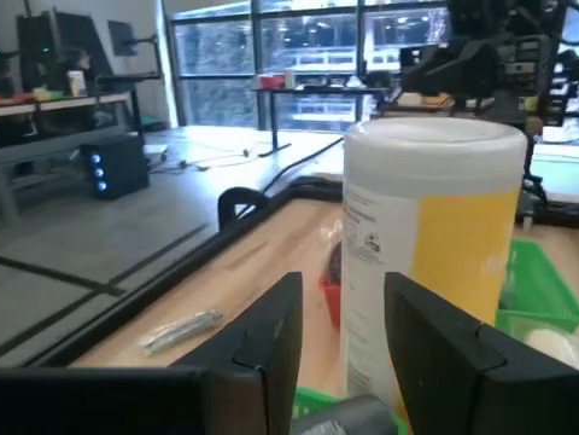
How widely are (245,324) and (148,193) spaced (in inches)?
154.70

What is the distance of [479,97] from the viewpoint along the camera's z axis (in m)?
0.408

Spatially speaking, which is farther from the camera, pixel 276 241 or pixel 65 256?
pixel 65 256

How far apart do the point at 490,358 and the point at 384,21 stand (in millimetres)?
4936

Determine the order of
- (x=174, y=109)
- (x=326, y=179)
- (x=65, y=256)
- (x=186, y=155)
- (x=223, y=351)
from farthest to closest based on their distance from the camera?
(x=174, y=109) → (x=186, y=155) → (x=65, y=256) → (x=326, y=179) → (x=223, y=351)

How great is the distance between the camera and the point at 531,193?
62.5cm

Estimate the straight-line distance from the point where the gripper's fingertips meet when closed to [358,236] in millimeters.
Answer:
127

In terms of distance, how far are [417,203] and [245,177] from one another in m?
3.989

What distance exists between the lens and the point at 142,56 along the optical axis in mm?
4832

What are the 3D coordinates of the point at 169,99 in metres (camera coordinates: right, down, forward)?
(-1.667, -1.644, 5.573)

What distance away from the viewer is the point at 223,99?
216.25 inches

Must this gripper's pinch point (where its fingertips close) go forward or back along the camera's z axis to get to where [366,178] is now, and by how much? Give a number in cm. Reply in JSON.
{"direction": "forward", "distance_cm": 10.9}

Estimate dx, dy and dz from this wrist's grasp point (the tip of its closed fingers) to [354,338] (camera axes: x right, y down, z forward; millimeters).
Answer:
(27, 63, 156)

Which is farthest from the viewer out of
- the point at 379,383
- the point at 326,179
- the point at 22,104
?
the point at 22,104

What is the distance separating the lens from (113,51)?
4482 millimetres

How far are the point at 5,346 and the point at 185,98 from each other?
14.914 ft

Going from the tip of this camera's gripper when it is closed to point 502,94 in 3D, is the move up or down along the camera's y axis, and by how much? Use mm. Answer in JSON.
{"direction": "up", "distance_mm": 157}

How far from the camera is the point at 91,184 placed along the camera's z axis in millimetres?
3658

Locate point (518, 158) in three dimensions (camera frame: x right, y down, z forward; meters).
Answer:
(0.122, -0.031, 0.200)

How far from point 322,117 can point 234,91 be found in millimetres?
1295

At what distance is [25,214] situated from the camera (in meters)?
3.367

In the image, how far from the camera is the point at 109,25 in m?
4.431

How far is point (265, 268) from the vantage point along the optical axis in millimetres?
524

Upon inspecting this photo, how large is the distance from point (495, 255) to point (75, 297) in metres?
2.306

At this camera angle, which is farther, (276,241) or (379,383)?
(276,241)

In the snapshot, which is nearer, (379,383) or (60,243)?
(379,383)

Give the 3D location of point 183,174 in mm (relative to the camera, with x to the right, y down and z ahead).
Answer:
(-1145, -467, 4352)
